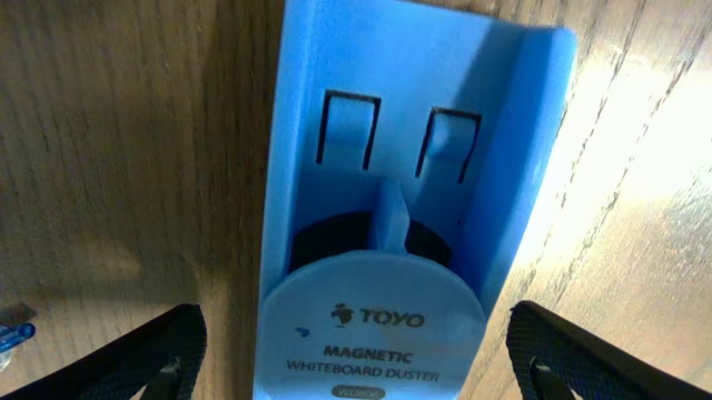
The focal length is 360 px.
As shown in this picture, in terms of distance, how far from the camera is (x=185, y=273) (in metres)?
0.10

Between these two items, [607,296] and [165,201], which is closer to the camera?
[165,201]

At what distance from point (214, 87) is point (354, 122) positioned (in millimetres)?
33

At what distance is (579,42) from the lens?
80 mm

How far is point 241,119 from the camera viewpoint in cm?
8.4

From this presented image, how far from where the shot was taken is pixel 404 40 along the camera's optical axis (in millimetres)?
71

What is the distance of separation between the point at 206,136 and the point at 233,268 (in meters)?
0.04

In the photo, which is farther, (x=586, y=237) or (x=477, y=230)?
(x=586, y=237)

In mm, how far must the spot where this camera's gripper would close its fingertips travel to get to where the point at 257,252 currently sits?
33

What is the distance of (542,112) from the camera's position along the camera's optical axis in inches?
2.60

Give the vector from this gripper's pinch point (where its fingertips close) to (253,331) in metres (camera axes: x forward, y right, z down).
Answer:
(0.016, -0.030, 0.006)

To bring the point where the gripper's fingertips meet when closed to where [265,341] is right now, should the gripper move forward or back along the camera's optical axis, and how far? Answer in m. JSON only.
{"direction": "back", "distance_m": 0.018}

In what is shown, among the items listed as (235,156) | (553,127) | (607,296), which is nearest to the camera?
(553,127)

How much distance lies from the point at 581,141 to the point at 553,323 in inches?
1.78

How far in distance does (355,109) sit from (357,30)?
15 mm

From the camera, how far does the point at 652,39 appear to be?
0.08 meters

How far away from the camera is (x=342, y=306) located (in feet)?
0.24

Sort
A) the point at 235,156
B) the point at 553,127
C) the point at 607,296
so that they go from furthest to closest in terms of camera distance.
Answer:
the point at 607,296 > the point at 235,156 > the point at 553,127

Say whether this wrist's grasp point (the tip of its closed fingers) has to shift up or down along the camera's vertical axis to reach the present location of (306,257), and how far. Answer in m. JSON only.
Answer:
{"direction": "up", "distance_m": 0.021}

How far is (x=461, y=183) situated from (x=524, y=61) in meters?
0.03

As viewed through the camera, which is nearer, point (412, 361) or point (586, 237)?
point (412, 361)

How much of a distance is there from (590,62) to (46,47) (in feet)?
0.39

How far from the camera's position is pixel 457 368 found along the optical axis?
8.3 cm

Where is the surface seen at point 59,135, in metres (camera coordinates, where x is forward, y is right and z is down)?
(0.084, -0.069, -0.015)

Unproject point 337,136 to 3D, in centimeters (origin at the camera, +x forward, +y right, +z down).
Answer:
(7.8, -0.3, -1.3)

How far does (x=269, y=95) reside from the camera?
0.08m

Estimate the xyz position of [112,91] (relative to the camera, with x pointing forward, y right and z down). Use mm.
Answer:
(80, -54, -24)
